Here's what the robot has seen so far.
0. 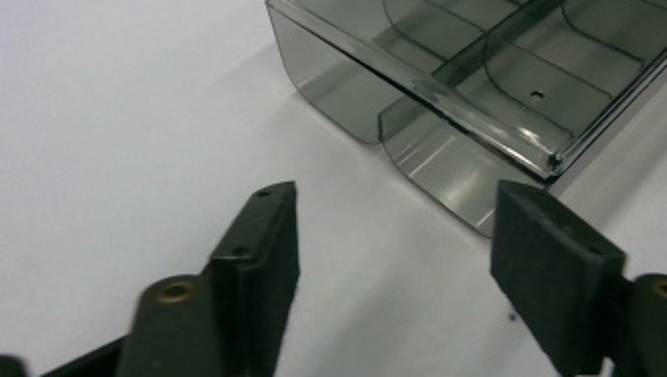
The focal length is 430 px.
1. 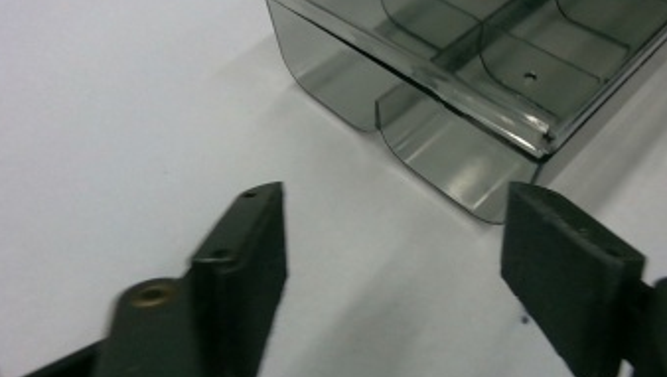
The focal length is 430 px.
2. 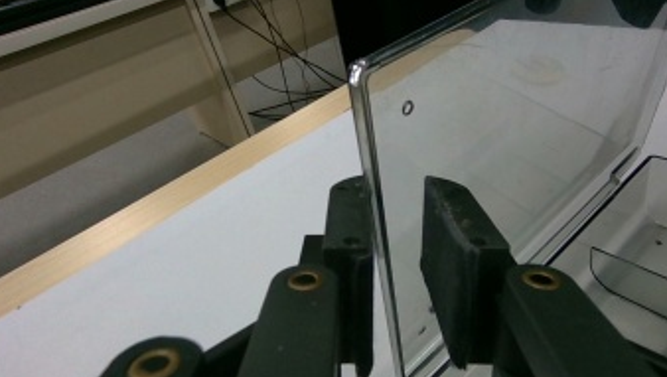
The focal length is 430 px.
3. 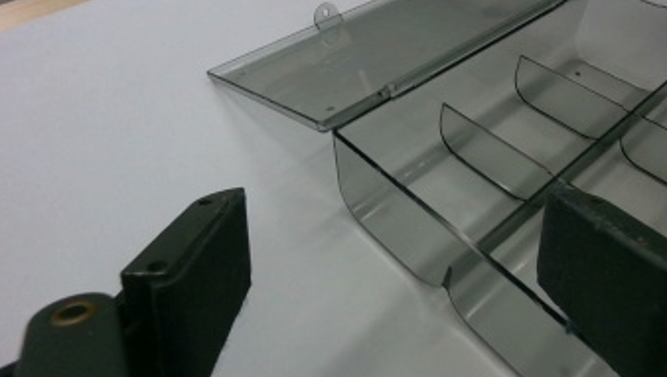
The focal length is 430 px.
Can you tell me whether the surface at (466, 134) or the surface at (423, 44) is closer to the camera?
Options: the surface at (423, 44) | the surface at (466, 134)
the surface at (466, 134)
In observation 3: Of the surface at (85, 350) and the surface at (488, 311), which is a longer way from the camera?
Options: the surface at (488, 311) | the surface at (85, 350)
the surface at (488, 311)
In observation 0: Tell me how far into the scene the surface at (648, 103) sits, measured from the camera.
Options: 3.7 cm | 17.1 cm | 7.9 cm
17.1 cm
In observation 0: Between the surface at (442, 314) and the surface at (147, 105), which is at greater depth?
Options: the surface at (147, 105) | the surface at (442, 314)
the surface at (147, 105)
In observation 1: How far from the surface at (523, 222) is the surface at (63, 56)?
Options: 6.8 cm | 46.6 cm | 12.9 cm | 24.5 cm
24.5 cm
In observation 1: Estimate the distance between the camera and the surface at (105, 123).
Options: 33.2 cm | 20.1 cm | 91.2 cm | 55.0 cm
20.1 cm
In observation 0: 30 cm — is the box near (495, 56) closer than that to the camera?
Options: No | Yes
Yes
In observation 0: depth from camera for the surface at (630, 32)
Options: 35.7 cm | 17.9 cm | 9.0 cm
17.9 cm
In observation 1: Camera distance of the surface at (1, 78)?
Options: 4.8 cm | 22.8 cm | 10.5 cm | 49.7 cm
22.8 cm
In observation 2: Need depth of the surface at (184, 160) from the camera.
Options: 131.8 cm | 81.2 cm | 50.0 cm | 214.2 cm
214.2 cm
